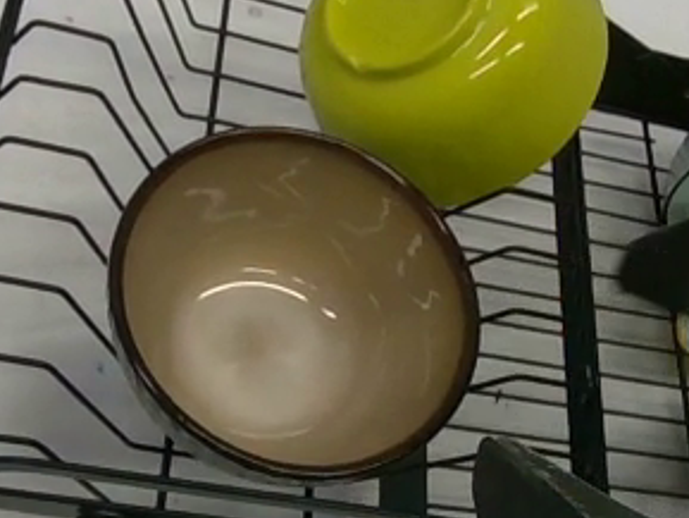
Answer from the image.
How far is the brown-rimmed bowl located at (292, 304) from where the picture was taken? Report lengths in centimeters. 29.8
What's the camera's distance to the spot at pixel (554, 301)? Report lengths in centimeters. 46.2
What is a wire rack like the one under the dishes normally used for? It holds washed dishes while they drain and dry.
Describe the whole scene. Two bowls sit on a dark wire rack over a pale surface. One is tan inside with a dark brown rim and faces up, while the other is a shiny yellow-green and shows its base. Dark gripper parts reach in from the edges of the view.
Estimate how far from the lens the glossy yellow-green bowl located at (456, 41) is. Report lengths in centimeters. 29.3
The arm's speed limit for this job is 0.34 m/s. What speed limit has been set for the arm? 0.34 m/s
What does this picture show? It shows a brown bowl and a yellow-green bowl resting on a dark wire dish rack.
